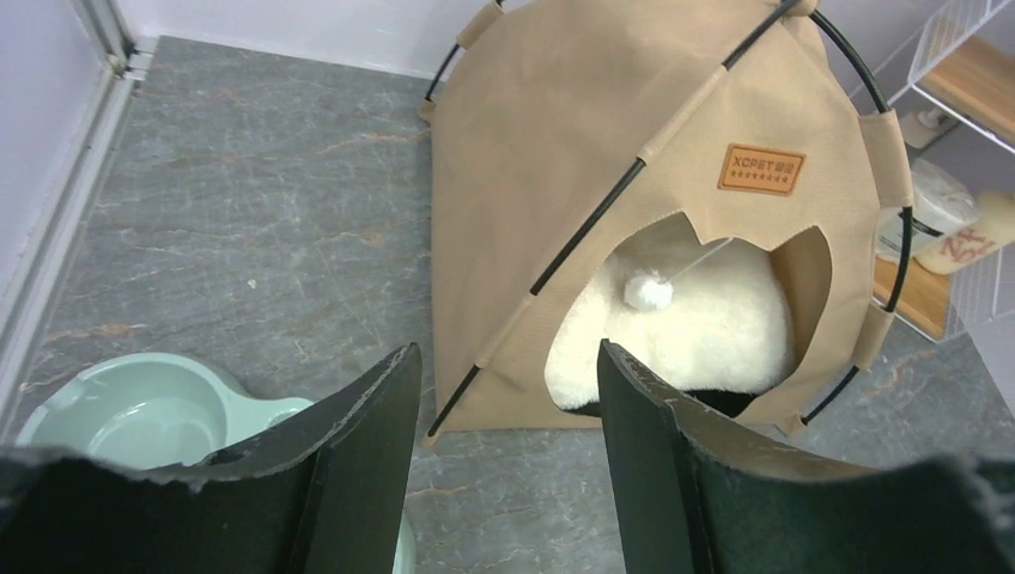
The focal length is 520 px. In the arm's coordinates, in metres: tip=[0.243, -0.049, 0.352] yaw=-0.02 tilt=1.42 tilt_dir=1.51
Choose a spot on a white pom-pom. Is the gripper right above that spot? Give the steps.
White pom-pom: pixel (646, 289)
Going straight down, the gripper lands at: (408, 511)
Gap right in the image ~ 0.177 m
Gap up in the image ~ 0.167 m
Image right, in the arm's axes = (cos(yaw), sin(yaw)) = (cos(-0.02), sin(-0.02)) = (1.000, -0.020)
Image up, in the arm's axes = (-sin(yaw), cos(yaw)) = (0.020, 1.000)
Move = gap right * image right + gap up * image up = 0.177 * (1.000, -0.020) + 0.167 * (0.020, 1.000) = (0.180, 0.163) m
Goal = tip + move = (0.243, -0.049) + (0.180, 0.163) = (0.423, 0.114) m
Distance to move = sqrt(0.180**2 + 0.163**2) = 0.243 m
Lined up (within 0.02 m)? 0.243 >= 0.02, so no
